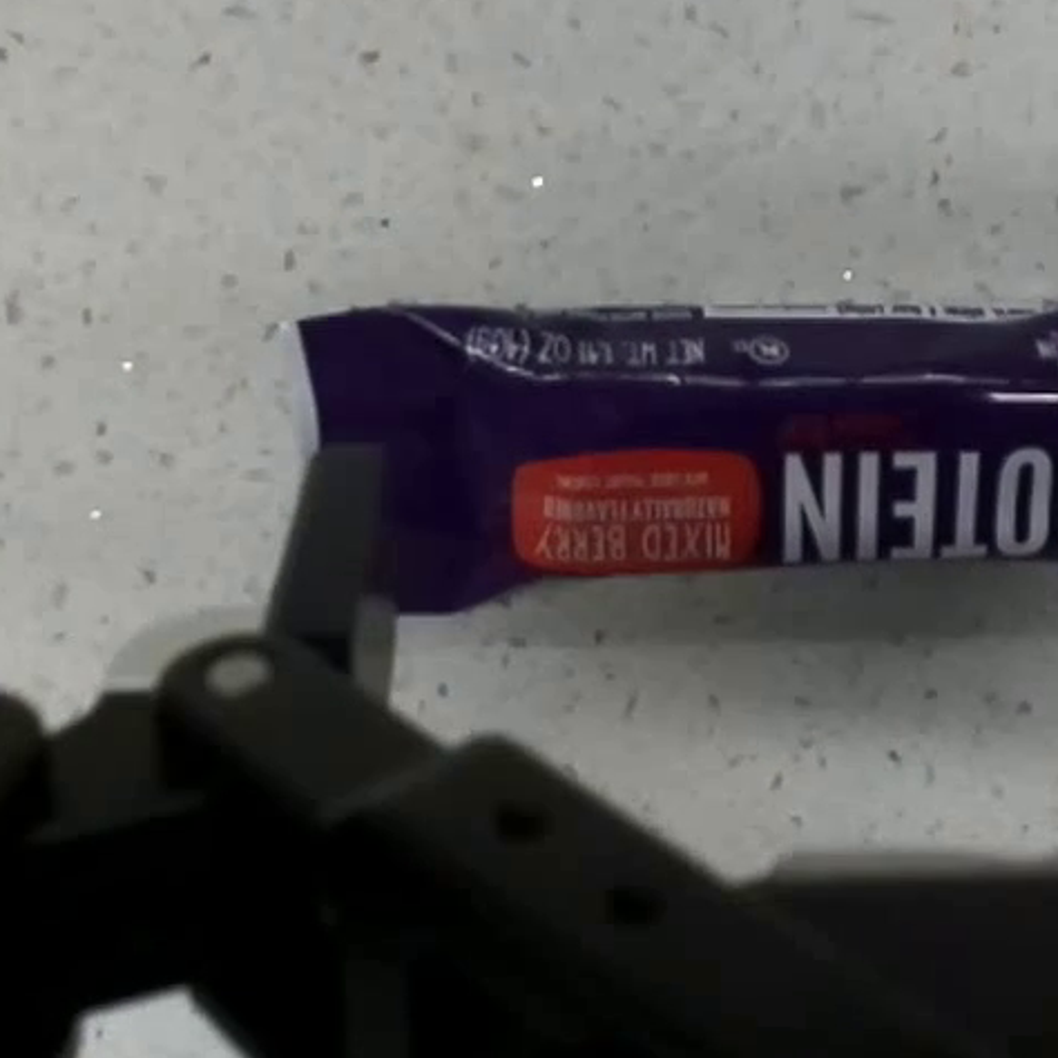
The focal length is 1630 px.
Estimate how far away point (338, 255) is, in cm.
23.5
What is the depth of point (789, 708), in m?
0.26
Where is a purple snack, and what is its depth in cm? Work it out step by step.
Position in the image: (610, 438)
Edges: (802, 307), (811, 561)
Size in pixels = √((811 - 802)² + (561 - 307)²) = 254 px
Real size ≈ 3.6 cm
Distance from the camera = focal length · real size / size in pixels = 1630 · 3.6 / 254 = 23.1 cm
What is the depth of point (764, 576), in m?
0.25
